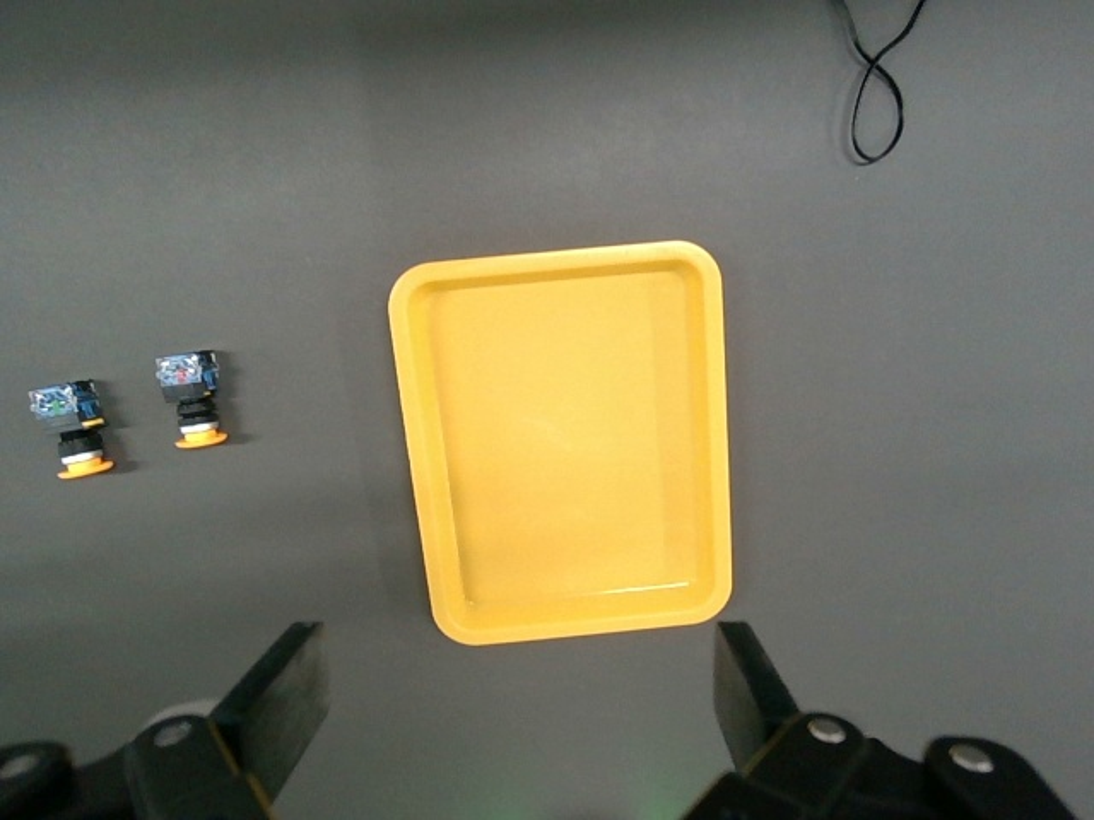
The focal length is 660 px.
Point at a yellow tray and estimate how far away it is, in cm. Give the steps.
Pixel: (564, 371)
Endpoints: (551, 251), (585, 633)
Apparent size = √((585 - 551)² + (633 - 251)²) = 384 px
True size ≈ 33.4 cm
Depth = focal length × true size / apparent size = 660 × 33.4 / 384 = 57.4 cm
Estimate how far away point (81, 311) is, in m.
0.547
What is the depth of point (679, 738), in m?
0.649
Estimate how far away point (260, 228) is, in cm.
53.7
